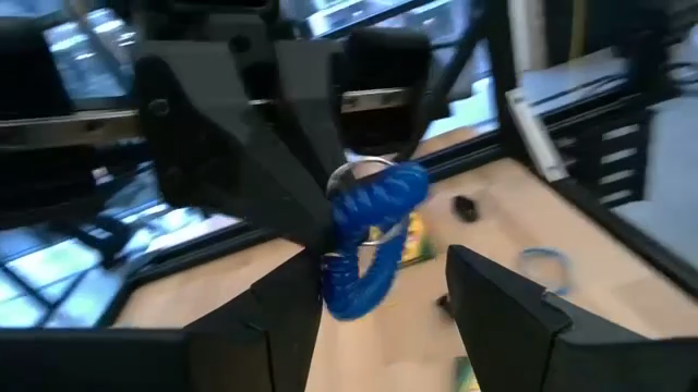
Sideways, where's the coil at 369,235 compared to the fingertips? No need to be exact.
left by 6 mm

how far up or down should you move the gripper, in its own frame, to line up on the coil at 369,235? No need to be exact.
up by 14 mm

